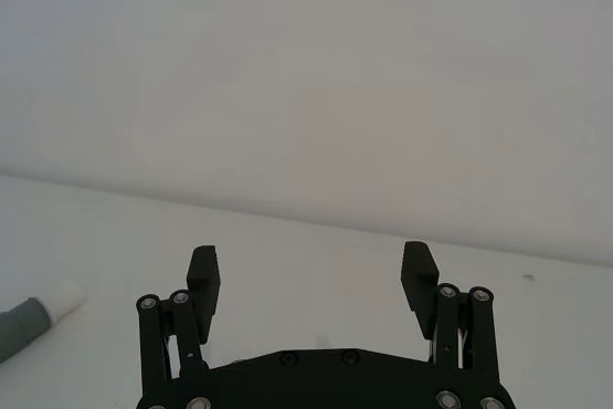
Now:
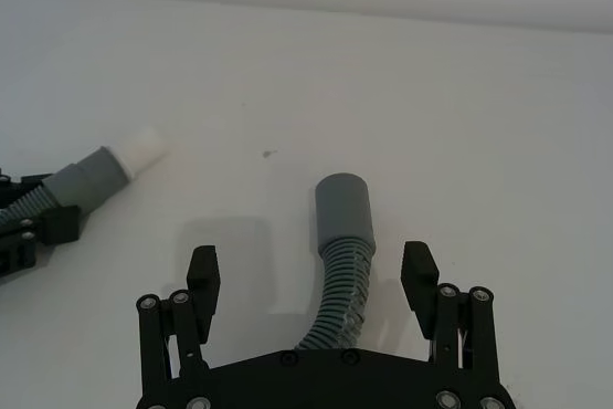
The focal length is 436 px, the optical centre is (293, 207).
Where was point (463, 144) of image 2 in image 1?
[361, 337]
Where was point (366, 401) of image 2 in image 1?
on the gripper
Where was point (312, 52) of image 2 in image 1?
[248, 249]
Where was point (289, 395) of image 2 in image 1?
on the gripper
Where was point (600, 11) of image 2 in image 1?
[494, 232]
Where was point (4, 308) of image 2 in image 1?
out of view
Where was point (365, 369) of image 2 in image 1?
on the gripper
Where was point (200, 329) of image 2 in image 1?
on the gripper
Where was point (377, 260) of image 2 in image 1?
out of view
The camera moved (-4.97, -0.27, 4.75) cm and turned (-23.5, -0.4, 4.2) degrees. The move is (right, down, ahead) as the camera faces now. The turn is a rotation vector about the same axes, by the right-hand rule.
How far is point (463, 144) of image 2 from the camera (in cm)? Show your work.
In image 1: (361, 337)
Lens distortion: small
With the camera's turn undone = (361, 337) rotated by (23.5, 0.4, -4.2) degrees = (364, 149)
Disparity in x = 364 - 463 = -99 px
Pixels from centre = 364 - 293 = 71 px
Depth = (focal length · move right - pixels from centre · move ahead) / disparity = (436 · (-4.97) - 71 · 4.75) / (-99) = (-2166.92 - 337.25) / (-99) = -2504.17 / (-99) = 25.3 cm
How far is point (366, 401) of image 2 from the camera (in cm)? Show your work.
In image 1: it moves with the camera, so can't triangulate
Estimated depth ≈ 10.2 cm
